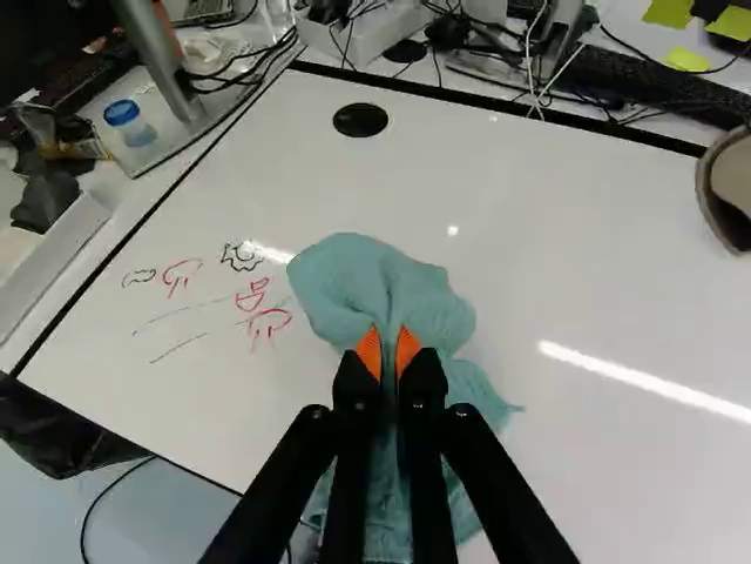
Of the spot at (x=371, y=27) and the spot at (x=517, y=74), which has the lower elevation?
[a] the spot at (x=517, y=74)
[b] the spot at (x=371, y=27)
a
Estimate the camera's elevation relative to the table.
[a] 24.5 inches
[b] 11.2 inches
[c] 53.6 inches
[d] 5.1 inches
b
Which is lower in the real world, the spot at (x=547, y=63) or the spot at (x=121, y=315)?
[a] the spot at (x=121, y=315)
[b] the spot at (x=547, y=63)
a
